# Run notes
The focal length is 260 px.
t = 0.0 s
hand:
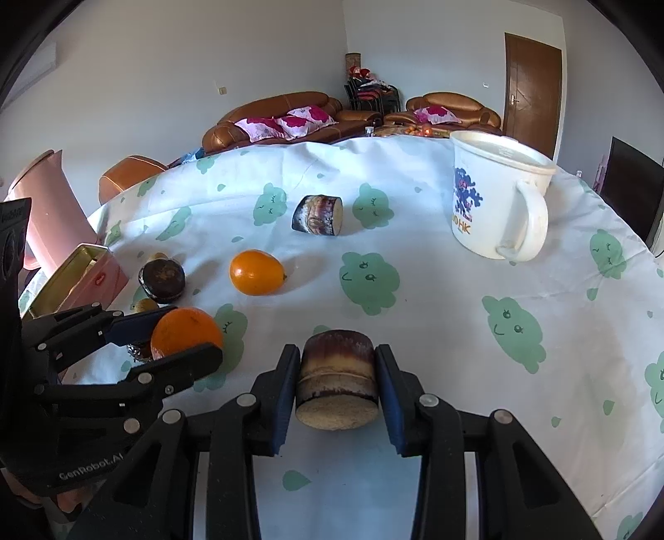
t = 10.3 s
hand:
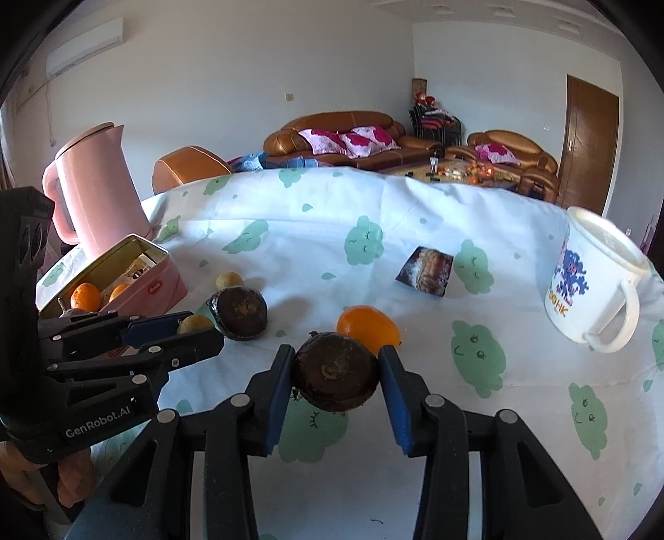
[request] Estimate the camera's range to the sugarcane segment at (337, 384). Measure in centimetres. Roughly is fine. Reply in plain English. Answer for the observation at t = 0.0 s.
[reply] The sugarcane segment at (337, 384) sits about 9 centimeters away.
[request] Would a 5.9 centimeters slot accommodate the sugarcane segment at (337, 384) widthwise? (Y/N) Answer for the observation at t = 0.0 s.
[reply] Y
